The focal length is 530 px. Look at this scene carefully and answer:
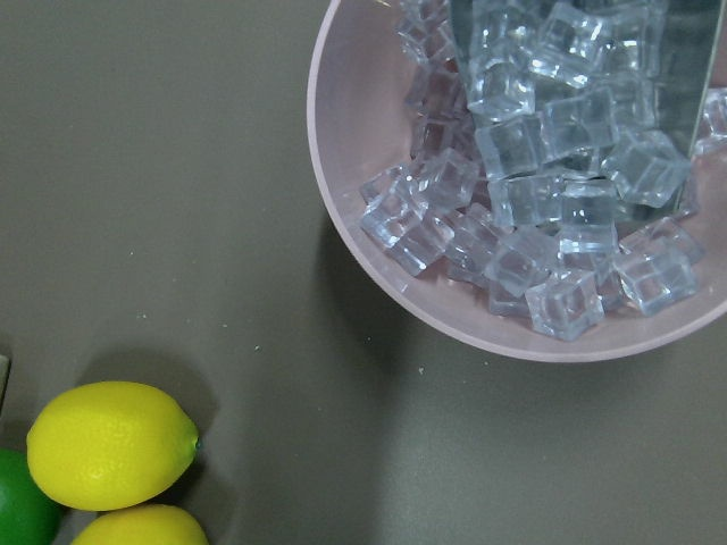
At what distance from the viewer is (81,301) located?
33.3 cm

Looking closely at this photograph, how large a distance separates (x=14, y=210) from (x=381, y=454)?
0.916 feet

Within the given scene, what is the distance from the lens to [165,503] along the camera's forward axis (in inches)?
12.87

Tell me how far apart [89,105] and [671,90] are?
32.3 cm

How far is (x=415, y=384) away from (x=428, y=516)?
0.078m

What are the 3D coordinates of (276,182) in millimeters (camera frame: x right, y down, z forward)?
(-54, -54, 318)

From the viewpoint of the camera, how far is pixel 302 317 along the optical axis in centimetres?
31.8

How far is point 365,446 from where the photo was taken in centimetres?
31.4

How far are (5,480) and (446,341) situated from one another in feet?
0.873

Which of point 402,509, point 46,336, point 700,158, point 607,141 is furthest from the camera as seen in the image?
point 46,336

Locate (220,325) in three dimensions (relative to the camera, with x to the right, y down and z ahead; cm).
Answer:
(-8.9, 3.4, 32.3)

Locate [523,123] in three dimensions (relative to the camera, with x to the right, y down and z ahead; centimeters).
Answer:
(6.5, -6.1, 21.7)

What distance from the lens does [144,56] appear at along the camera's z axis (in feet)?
1.070

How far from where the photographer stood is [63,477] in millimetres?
264

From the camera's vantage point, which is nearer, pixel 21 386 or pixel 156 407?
pixel 156 407

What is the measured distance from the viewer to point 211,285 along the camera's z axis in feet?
1.062

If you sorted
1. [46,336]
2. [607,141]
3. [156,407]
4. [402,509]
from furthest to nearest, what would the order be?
[46,336] → [402,509] → [156,407] → [607,141]

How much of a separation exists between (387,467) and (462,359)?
0.079m

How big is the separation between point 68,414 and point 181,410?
57 mm

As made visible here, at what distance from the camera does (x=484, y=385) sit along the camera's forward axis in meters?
0.306

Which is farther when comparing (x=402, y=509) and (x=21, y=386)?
(x=21, y=386)

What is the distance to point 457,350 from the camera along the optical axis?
1.010ft

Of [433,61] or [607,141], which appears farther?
[433,61]
